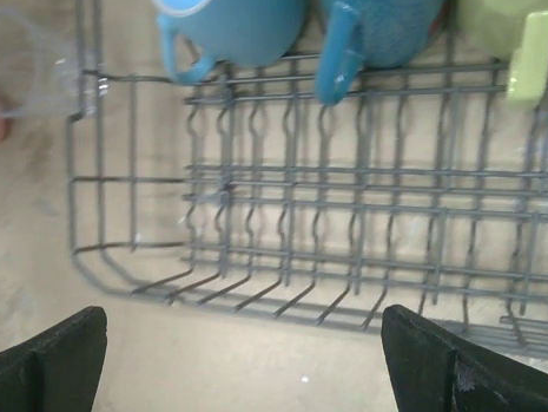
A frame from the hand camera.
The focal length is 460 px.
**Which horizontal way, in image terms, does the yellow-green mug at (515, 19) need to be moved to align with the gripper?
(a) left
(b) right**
a

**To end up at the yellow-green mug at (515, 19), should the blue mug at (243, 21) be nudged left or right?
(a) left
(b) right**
b

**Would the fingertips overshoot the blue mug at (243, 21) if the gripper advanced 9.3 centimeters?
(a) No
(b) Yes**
a

